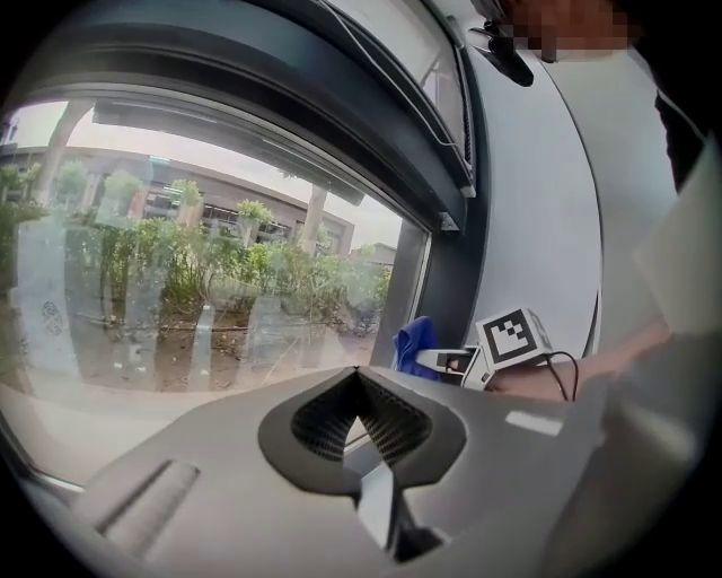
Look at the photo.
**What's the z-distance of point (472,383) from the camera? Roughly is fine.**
Around 17 cm.

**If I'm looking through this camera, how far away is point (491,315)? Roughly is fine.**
Its depth is about 30 cm.

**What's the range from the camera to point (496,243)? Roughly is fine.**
About 31 cm from the camera.

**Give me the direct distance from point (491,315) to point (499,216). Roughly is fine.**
Best guess: 22 cm.

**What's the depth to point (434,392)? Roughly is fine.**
Estimated at 7 cm.

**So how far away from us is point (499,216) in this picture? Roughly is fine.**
I'd say 30 cm.

